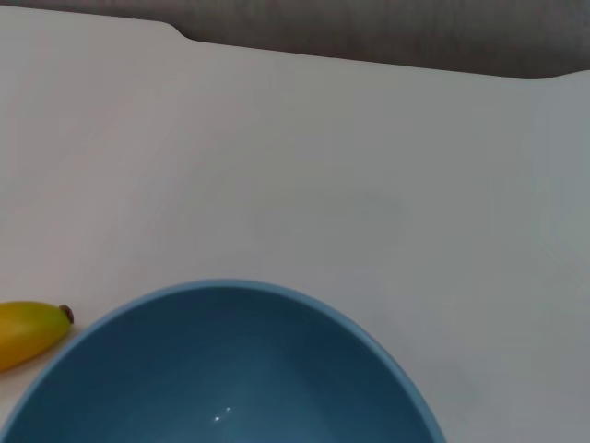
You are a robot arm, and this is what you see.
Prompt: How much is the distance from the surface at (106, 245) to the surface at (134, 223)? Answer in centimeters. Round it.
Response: approximately 2 cm

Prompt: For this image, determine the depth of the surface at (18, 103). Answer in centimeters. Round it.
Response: approximately 48 cm

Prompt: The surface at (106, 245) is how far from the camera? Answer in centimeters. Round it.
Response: approximately 38 cm

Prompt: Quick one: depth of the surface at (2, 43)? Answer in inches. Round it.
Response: approximately 22 in

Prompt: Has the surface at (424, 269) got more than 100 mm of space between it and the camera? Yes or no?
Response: yes

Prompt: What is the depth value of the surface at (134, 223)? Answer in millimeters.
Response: approximately 390 mm

